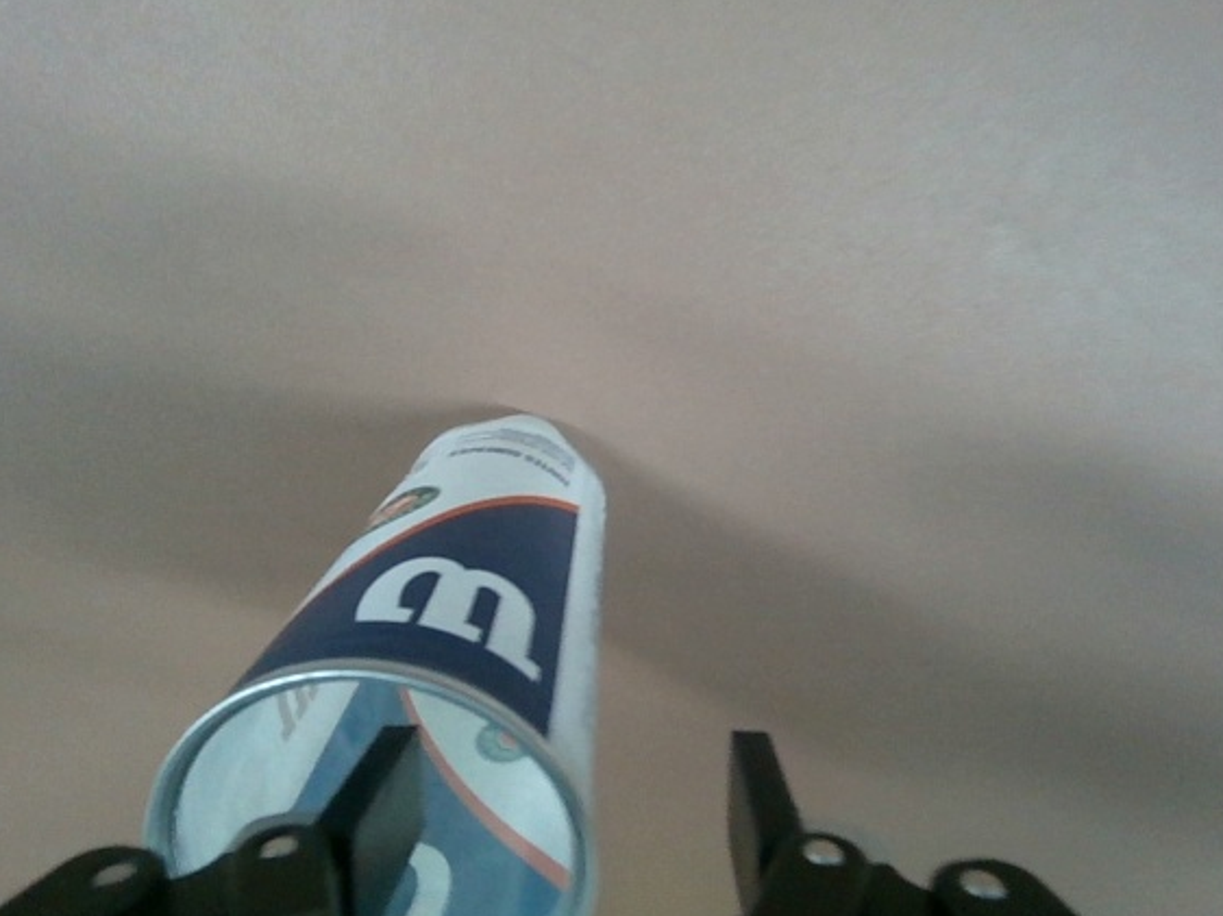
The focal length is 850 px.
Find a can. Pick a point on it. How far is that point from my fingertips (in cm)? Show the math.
Where the fingertips would meet: pixel (574, 802), depth ≈ 16.4 cm
Can: pixel (453, 625), depth ≈ 16.1 cm
Ahead = object depth - fingertip depth = 16.1 - 16.4 = -0.3 cm
Right of the fingertips ≈ -2.3 cm
Down from the fingertips ≈ -3.5 cm
Total distance = √(ahead² + right² + down²) = √((-0.3)² + (-2.3)² + (-3.5)²) = 4.2 cm
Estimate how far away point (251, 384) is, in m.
0.324
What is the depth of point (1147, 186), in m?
0.306
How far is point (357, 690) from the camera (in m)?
0.179
